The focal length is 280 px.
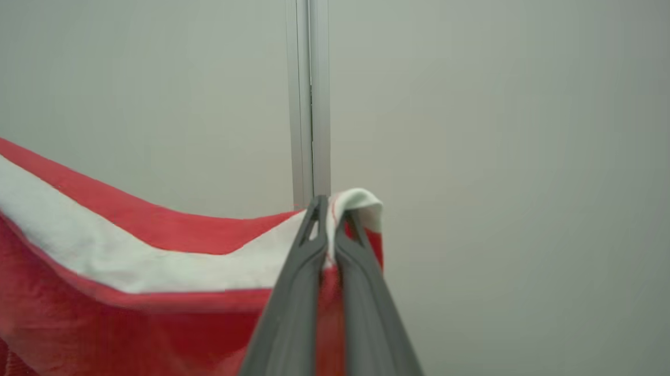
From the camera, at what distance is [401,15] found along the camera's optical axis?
443mm

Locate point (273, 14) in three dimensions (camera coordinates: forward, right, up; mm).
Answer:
(478, -105, 299)

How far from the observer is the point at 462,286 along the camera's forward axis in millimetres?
500

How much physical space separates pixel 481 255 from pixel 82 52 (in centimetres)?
85.2

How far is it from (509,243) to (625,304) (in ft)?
0.77

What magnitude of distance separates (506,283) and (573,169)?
0.22 m

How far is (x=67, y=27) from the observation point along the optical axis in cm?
53.3

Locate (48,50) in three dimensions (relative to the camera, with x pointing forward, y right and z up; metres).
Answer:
(0.546, -0.589, 0.282)

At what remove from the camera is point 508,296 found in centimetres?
49.1

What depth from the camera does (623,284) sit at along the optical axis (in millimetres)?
459

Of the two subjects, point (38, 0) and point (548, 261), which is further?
point (38, 0)

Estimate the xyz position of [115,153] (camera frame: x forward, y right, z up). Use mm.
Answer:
(558, -444, 70)

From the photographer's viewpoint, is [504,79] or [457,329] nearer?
[504,79]

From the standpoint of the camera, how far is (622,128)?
0.42 meters

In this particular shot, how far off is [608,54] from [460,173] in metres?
0.28

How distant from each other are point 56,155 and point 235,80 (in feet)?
1.44

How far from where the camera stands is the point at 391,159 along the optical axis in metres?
0.48

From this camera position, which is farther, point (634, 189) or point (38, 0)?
point (38, 0)

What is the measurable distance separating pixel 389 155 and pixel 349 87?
13.2 centimetres

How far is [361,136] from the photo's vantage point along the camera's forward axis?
0.48 m

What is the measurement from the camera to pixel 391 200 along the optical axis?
1.620 ft
